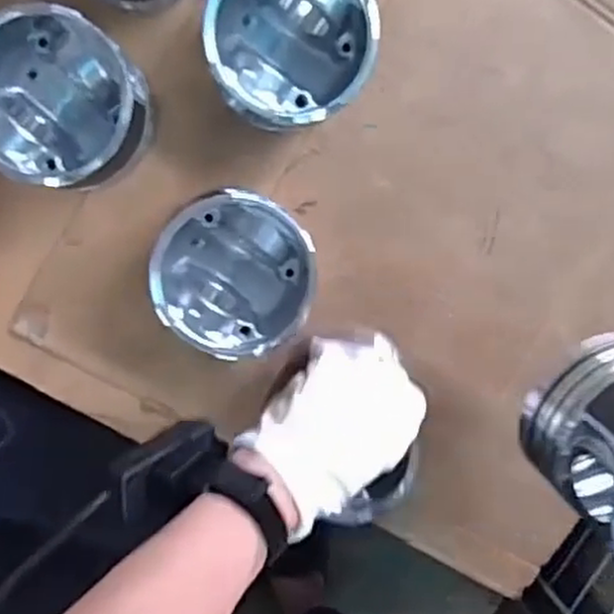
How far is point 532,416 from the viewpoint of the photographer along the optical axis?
485mm

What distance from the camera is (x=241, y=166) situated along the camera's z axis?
600 millimetres

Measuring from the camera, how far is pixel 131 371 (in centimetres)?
62.9

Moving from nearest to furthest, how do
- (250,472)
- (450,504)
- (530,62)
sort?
(250,472) < (530,62) < (450,504)

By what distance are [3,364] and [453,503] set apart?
0.398 m

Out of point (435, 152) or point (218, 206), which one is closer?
point (218, 206)

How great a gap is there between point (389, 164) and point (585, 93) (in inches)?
6.62

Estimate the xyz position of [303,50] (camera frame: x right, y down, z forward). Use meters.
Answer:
(-0.003, -0.187, 0.550)

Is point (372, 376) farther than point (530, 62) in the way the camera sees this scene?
No

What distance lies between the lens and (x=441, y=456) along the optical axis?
66.2 cm

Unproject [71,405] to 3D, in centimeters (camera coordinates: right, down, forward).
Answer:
(-19.7, 8.3, 63.1)

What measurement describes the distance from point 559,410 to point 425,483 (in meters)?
0.217

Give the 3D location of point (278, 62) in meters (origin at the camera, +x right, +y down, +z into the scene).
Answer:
(-0.021, -0.179, 0.553)

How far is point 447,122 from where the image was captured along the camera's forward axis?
1.989 ft

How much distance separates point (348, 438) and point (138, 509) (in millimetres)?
130

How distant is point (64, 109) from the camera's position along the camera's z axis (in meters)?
0.557

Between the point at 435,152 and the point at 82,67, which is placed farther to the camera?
the point at 435,152

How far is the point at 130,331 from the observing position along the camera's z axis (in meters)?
0.618

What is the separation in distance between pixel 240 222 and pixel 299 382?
128 millimetres

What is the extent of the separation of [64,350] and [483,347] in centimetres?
35.3

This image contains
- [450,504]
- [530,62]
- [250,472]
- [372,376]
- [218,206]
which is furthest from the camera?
[450,504]

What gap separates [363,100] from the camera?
0.584 m

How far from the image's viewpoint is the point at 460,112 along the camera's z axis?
0.607 metres
